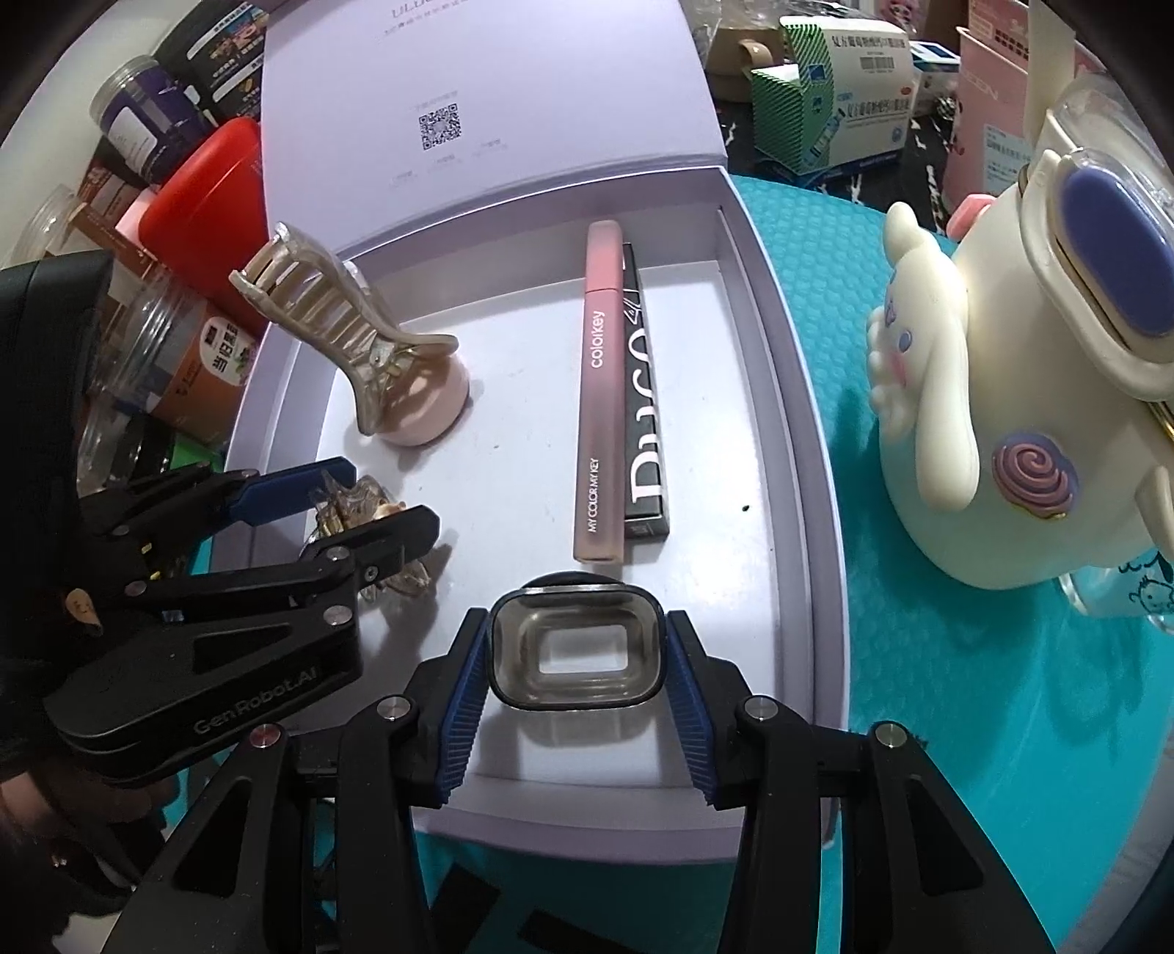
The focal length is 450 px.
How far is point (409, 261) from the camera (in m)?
0.179
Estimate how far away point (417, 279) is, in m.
0.191
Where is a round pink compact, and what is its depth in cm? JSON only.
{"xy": [422, 409], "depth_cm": 17.3}
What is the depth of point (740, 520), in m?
0.150
